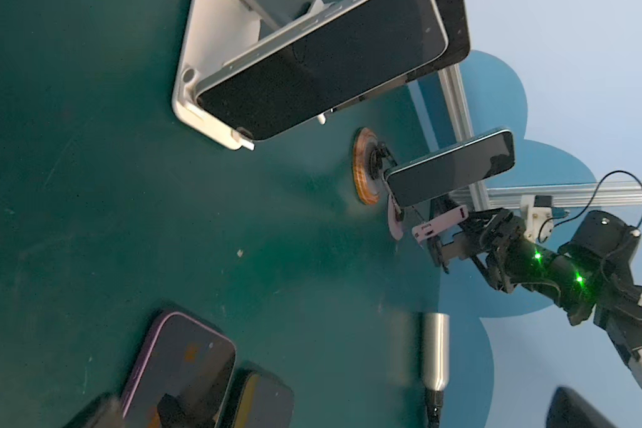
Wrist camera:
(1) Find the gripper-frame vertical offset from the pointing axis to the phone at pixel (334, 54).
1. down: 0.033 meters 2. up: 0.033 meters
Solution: 2.
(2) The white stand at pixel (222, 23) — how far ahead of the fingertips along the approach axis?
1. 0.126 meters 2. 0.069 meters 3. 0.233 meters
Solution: 3.
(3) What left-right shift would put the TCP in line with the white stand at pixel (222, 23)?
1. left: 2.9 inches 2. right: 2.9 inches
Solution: 1.
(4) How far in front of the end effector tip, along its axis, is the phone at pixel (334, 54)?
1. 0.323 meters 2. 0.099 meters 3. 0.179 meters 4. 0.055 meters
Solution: 3.
